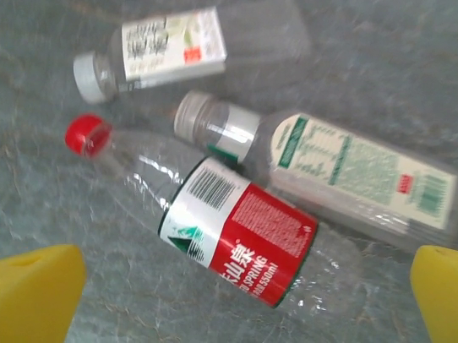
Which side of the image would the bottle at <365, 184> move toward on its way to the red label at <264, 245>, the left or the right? Left
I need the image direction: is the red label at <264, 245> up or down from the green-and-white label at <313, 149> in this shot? Down
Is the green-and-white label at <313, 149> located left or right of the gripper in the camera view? Right
